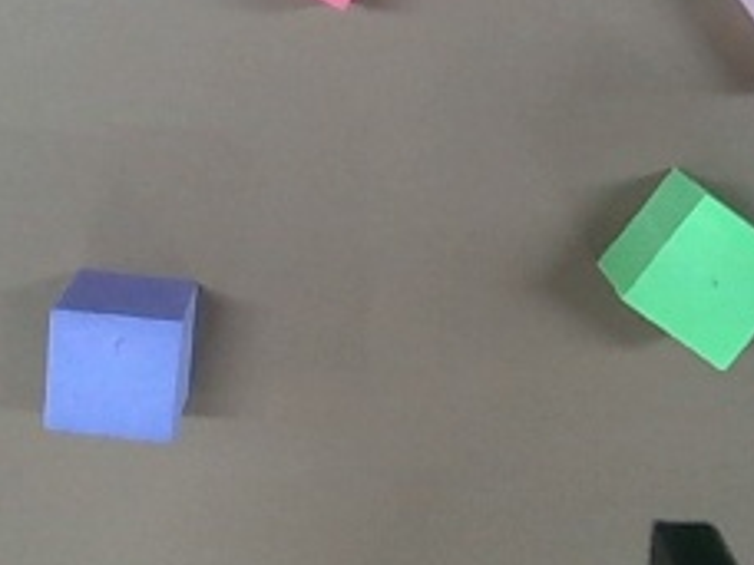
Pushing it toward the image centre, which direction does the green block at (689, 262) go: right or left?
left
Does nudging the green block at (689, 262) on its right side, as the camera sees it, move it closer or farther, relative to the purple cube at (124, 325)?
closer
